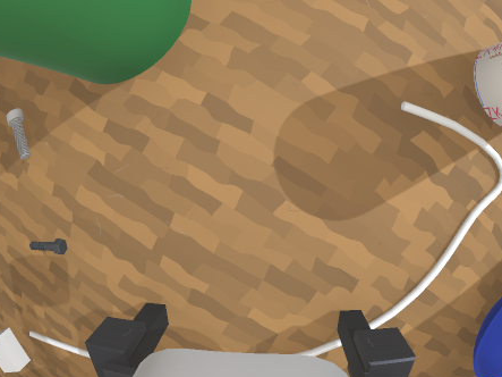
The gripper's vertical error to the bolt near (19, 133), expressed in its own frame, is 11.9cm up.
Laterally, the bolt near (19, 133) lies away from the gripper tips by 15.2cm left.
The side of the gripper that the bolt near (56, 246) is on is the left.
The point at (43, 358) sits 21.4cm from the gripper's fingertips.
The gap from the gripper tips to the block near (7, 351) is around 24.4cm.
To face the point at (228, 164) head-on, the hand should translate 1.0cm left and 8.7cm up.
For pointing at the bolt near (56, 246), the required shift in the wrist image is up.
